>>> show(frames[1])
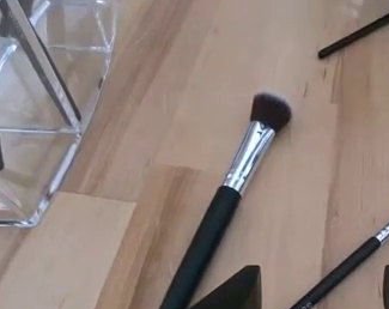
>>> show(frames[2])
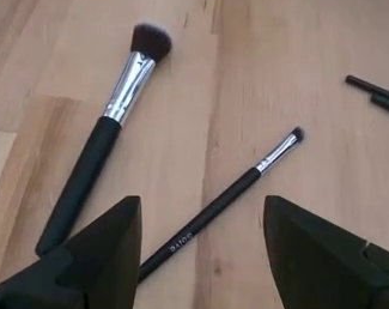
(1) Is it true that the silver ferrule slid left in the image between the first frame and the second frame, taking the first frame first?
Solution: yes
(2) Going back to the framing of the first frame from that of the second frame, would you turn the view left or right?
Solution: left
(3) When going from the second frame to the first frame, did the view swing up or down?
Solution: up
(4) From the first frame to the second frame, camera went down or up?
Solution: down
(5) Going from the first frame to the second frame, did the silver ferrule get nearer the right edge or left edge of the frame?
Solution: left edge
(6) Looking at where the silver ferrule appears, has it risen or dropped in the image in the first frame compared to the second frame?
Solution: dropped
